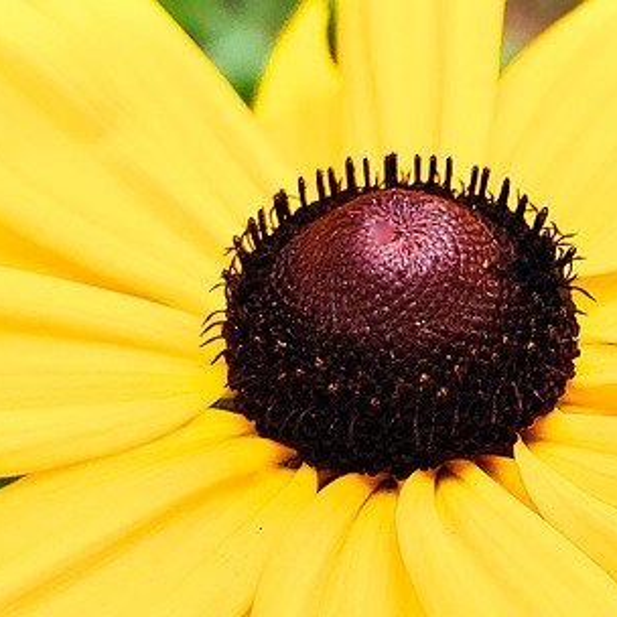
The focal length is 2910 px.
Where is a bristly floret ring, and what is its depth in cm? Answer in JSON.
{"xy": [396, 317], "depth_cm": 14.0}
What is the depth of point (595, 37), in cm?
16.2
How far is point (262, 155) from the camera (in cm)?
15.7
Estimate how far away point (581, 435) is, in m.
0.140
